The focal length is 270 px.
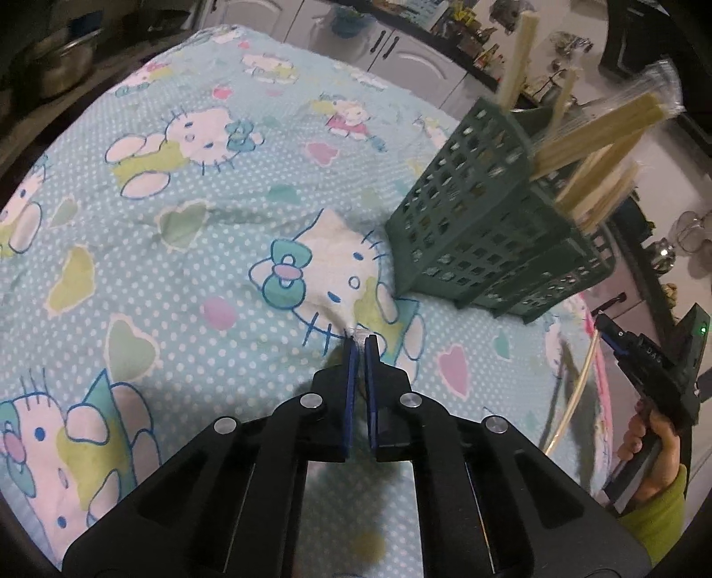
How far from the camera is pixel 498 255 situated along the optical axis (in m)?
0.150

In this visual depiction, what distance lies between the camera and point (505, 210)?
0.116 meters

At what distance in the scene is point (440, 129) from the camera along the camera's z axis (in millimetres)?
409

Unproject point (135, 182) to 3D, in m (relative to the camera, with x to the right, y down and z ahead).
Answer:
(-0.139, -0.064, 0.123)

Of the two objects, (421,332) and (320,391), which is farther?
(421,332)

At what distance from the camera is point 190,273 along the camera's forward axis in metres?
0.119

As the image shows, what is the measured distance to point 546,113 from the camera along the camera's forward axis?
12.6 centimetres

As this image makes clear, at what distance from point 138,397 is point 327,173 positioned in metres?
0.196

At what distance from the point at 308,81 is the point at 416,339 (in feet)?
1.146

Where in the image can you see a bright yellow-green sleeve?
(654, 529)

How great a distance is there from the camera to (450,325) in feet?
0.610

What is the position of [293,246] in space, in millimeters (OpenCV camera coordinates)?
(-36, -22, 156)

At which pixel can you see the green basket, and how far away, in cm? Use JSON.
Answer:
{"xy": [485, 240], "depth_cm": 13.7}

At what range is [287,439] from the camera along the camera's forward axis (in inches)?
2.41

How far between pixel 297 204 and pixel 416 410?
14.6cm

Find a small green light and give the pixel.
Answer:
[702, 329]

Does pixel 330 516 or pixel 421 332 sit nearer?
pixel 330 516

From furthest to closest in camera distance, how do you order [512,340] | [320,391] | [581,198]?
[512,340], [581,198], [320,391]

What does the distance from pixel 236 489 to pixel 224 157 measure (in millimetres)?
194

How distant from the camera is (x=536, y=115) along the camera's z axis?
12.9cm
